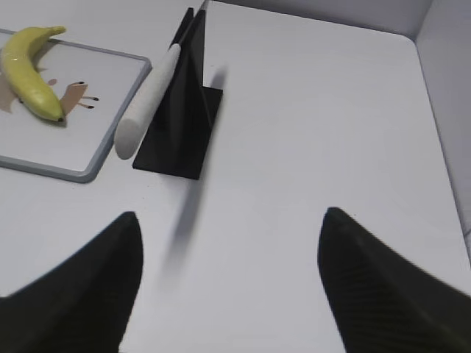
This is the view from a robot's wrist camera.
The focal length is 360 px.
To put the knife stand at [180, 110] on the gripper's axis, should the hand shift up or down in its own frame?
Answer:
down
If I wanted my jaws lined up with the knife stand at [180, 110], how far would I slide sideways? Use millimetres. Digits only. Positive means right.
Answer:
-51
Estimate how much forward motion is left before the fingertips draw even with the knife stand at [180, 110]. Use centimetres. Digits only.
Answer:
27.4
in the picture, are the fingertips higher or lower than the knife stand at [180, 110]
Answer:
lower
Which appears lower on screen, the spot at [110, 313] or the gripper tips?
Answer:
the spot at [110, 313]
